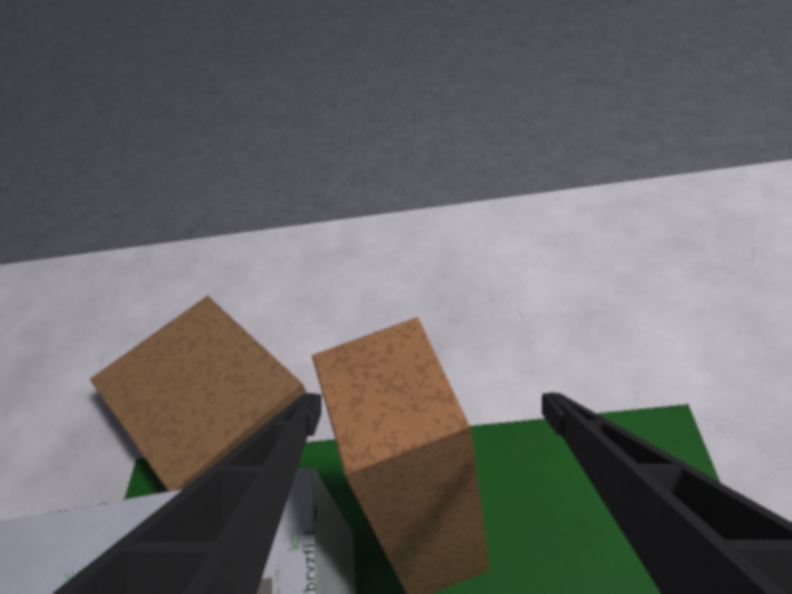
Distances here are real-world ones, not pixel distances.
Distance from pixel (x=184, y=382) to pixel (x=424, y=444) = 23 cm
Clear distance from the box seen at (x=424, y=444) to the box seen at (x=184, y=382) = 8 cm
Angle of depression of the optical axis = 47°
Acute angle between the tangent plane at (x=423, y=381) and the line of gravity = 90°
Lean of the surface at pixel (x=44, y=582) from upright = 90°
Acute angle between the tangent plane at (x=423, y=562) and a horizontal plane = 90°
